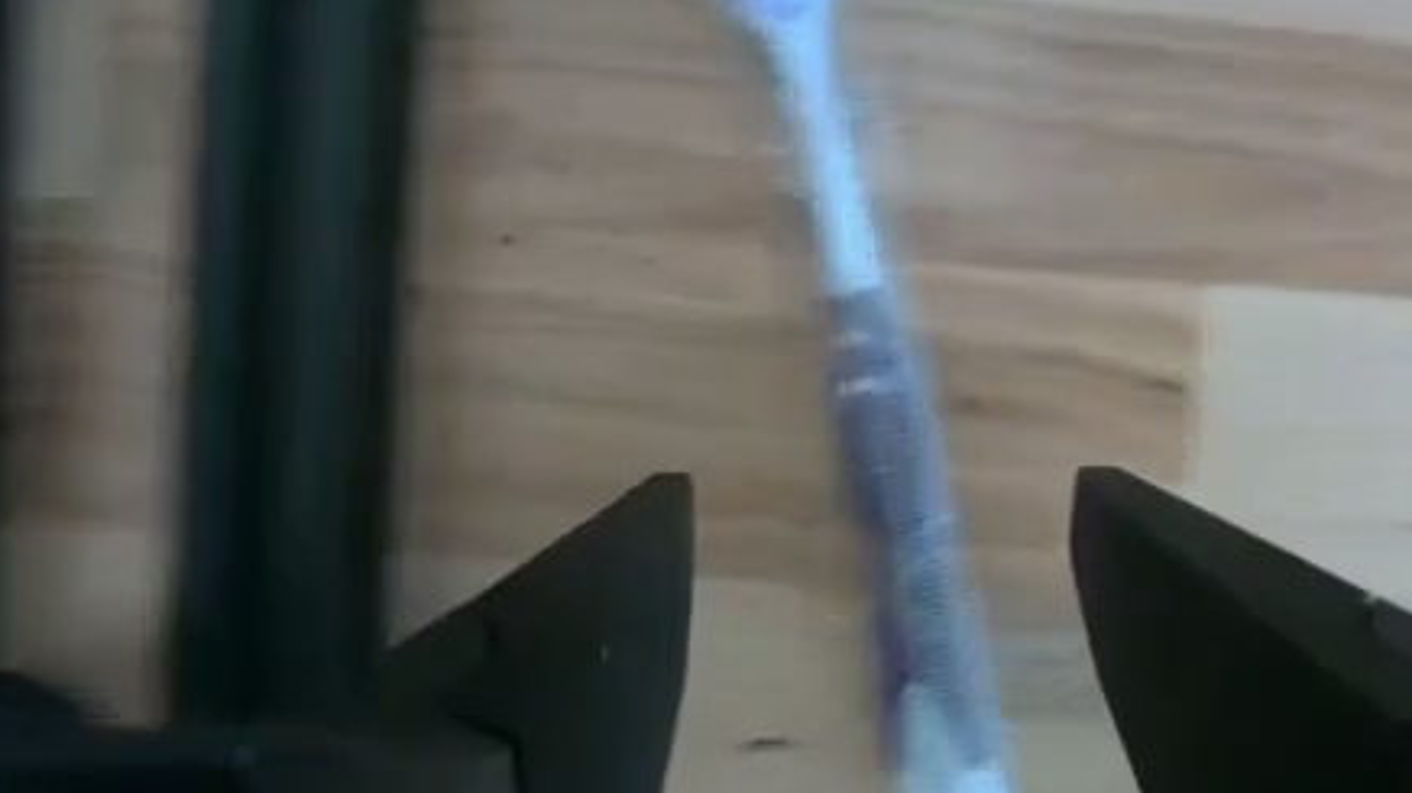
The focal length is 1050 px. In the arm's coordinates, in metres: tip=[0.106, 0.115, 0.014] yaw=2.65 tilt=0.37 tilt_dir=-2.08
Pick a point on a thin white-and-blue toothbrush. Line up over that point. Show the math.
Thin white-and-blue toothbrush: at (843, 318)
Going straight down, the gripper lands at: (875, 477)
Gap right in the picture ~ -0.005 m
Gap up in the picture ~ 0.021 m
Picture right, in the arm's axes = (cos(yaw), sin(yaw)) = (cos(2.65), sin(2.65)) = (-0.882, 0.472)
Picture up, in the arm's axes = (-sin(yaw), cos(yaw)) = (-0.472, -0.882)
Move = gap right * picture right + gap up * picture up = -0.005 * (-0.882, 0.472) + 0.021 * (-0.472, -0.882) = (-0.006, -0.021) m
New position = tip + move = (0.106, 0.115) + (-0.006, -0.021) = (0.100, 0.094) m
Length of the move = sqrt((-0.006)**2 + (-0.021)**2) = 0.022 m
Lined up before the move (within 0.02 m)? 0.022 >= 0.02, so no
